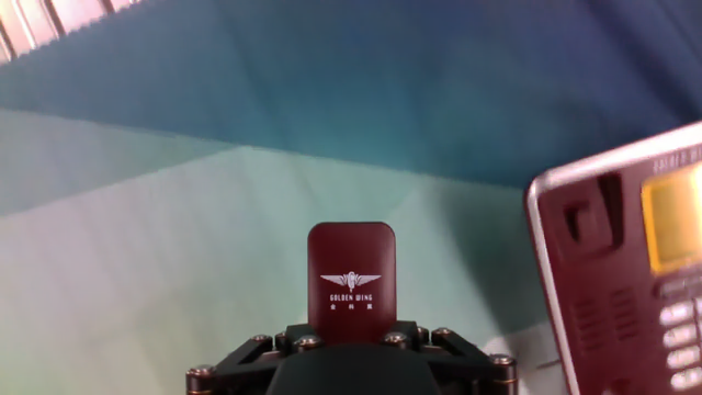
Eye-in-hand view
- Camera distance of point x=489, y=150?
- 37.4 centimetres
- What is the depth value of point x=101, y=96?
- 36.1 centimetres
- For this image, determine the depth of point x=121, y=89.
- 36.1 centimetres
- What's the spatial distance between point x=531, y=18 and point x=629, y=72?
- 8.5 centimetres
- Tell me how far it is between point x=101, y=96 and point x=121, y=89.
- 1.5 centimetres
